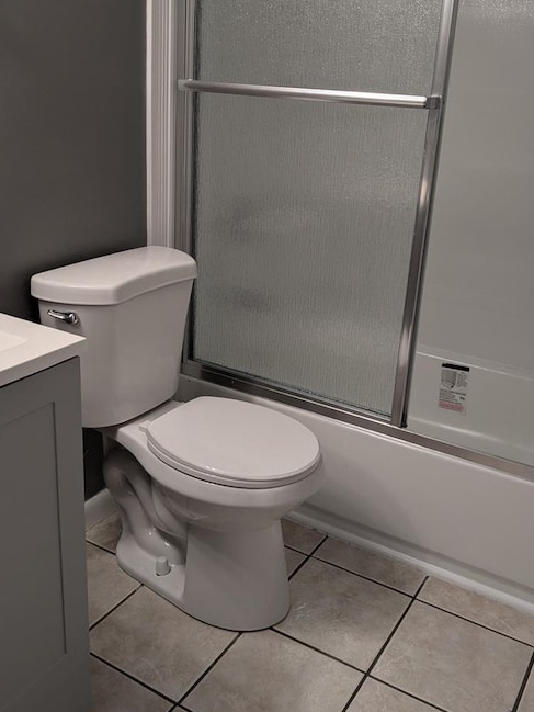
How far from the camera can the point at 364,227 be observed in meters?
1.97

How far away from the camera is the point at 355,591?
6.64ft

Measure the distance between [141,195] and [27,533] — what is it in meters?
1.13

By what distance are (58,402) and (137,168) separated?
99 centimetres

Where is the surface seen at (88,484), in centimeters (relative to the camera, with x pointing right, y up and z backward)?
(-52, -37, -220)

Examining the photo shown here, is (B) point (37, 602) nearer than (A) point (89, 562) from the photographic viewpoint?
Yes

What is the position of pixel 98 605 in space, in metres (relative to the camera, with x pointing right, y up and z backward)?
(-0.43, -0.63, -1.93)

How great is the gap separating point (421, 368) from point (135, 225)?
953 mm

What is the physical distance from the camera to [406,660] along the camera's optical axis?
1805mm

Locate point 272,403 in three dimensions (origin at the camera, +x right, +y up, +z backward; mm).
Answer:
(16, -140, -2260)

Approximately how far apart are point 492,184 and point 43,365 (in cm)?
175

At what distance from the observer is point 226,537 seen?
1.83 meters

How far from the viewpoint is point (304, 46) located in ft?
6.29

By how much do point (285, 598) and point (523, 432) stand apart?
0.91 m

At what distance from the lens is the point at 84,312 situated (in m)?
1.77

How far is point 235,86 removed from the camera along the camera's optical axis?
80.0 inches

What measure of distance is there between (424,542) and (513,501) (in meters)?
0.29

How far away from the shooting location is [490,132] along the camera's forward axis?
8.00 feet

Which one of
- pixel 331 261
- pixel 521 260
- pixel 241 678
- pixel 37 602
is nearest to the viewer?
pixel 37 602

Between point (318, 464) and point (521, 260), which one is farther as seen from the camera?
point (521, 260)

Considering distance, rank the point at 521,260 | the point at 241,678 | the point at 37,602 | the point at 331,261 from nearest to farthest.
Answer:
the point at 37,602, the point at 241,678, the point at 331,261, the point at 521,260

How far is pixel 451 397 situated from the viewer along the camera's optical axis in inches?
89.3
